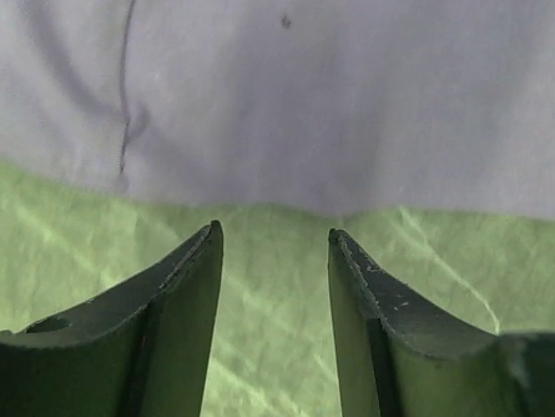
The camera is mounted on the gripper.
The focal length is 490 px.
Q: Give me the range from the camera to the spot at (177,336).
[A] 3.9cm [B] 9.8cm [C] 6.2cm
A: [B]
Q: Which has the larger distance to the camera, the spot at (135,122) or the spot at (196,382)?
[A] the spot at (196,382) [B] the spot at (135,122)
A: [B]
Q: How much is the distance from the spot at (177,336) to the spot at (53,322)? Answer in centimeters.
A: 2.6cm
